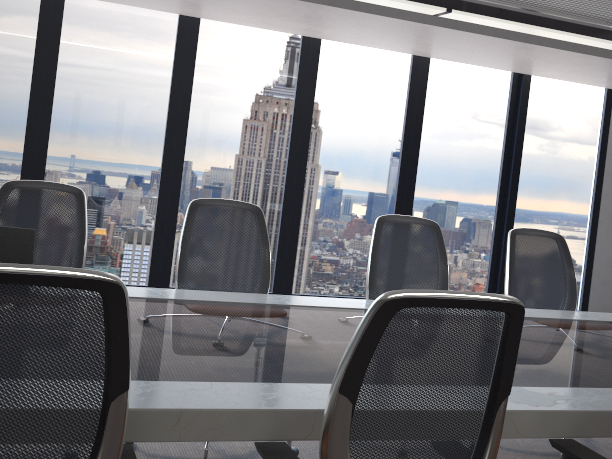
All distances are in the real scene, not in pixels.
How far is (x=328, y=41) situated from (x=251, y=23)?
0.96 m

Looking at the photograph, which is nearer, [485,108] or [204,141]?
[204,141]

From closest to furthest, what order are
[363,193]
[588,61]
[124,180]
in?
[588,61], [124,180], [363,193]

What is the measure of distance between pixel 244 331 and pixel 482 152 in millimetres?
6030

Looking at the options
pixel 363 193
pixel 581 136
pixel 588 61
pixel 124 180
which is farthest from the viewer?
pixel 581 136

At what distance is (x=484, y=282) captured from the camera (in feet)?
30.0

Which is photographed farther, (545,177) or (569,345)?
(545,177)

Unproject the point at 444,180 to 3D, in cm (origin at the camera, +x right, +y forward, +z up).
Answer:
(140, 889, 49)

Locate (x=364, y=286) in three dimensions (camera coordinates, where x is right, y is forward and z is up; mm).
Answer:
(578, 8760, -559)

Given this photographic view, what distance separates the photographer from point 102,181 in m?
7.93

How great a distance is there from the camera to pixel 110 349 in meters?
1.90

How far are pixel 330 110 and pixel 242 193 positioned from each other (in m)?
1.16

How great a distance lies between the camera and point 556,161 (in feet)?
30.2

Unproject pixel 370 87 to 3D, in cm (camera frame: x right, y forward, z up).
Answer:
(63, 855, 138)

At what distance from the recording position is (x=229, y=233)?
462 cm

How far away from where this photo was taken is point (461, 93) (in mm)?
8850

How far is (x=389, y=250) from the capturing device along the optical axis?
499 centimetres

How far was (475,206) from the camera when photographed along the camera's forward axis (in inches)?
356

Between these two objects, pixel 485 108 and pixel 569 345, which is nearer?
pixel 569 345

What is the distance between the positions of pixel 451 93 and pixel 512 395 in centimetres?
633

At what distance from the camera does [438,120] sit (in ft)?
28.9

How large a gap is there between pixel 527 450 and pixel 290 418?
8.98 feet

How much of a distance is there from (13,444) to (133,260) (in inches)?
243
